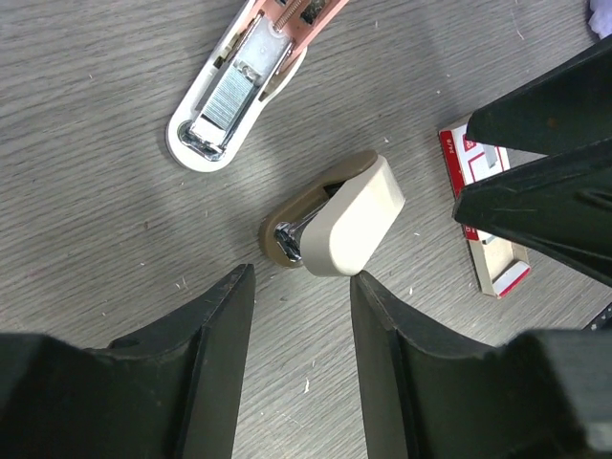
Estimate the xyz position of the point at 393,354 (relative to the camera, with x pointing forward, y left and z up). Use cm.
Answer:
(7.6, -1.8, -2.5)

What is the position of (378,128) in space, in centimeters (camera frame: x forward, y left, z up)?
(19.0, -3.7, 5.2)

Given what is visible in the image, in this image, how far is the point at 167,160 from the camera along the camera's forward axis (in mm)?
147

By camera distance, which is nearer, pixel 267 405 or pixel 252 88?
pixel 252 88

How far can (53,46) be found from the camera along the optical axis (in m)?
0.126

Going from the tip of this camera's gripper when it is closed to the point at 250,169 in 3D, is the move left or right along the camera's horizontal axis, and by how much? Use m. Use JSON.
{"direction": "left", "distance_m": 0.022}

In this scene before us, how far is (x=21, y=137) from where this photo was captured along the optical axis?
0.411ft

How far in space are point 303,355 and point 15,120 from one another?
0.500 ft

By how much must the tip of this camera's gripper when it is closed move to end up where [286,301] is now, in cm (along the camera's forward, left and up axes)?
(3.0, 0.7, -1.7)

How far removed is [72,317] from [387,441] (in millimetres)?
121

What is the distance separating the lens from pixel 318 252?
13.3 cm

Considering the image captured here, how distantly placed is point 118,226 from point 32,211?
27mm

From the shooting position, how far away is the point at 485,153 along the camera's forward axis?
211 mm

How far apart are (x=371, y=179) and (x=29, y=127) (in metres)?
0.124

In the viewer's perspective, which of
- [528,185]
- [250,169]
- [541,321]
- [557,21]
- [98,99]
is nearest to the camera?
[528,185]

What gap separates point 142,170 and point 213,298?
6.9cm

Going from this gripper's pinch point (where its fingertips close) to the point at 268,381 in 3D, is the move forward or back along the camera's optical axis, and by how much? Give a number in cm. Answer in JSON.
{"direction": "forward", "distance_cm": 3.1}

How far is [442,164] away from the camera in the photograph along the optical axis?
0.213 metres

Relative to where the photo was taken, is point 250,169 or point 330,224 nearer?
point 330,224

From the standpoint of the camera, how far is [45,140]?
128mm

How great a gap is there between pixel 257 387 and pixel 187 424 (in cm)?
11.9

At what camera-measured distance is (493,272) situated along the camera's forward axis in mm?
244

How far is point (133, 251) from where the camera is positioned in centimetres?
14.6

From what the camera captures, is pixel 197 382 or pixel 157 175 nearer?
pixel 197 382

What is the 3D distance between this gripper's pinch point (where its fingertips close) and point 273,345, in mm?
50

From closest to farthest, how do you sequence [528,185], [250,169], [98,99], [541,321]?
[528,185], [98,99], [250,169], [541,321]

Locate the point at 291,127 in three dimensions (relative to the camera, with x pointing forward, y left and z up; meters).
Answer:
(0.169, 0.007, 0.047)
